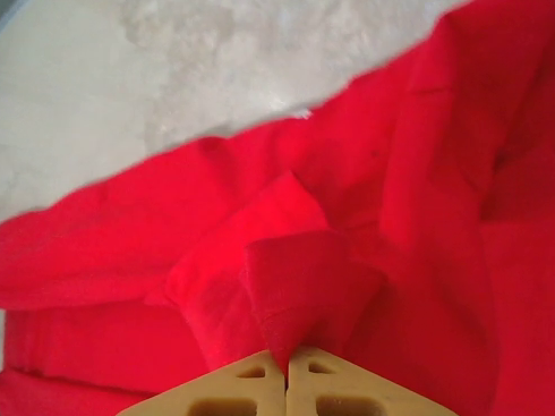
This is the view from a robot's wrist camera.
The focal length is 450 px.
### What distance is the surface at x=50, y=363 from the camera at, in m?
0.435 meters

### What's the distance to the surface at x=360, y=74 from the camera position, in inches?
10.0 inches

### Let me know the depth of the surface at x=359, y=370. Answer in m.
0.080 meters

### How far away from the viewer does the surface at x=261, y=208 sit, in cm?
26.8 centimeters

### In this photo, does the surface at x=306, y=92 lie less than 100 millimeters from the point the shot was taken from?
no

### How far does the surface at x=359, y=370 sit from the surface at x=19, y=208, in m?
0.580 meters

